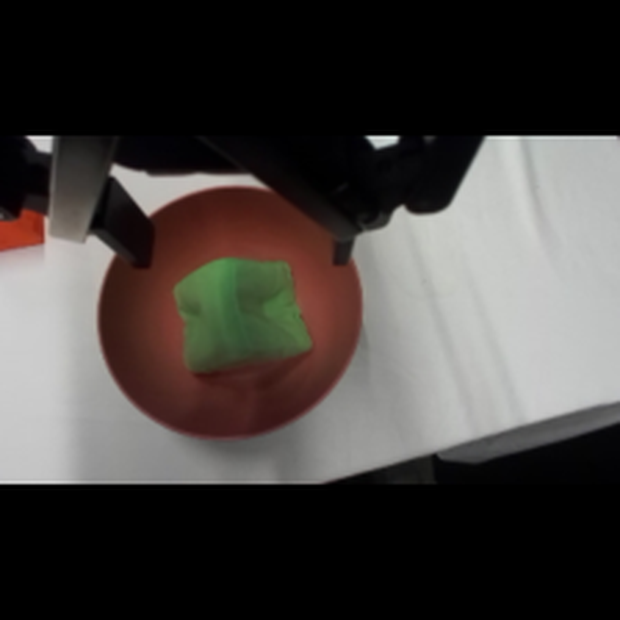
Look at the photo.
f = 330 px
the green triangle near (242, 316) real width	3.4 inches
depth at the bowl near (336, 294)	9.9 inches
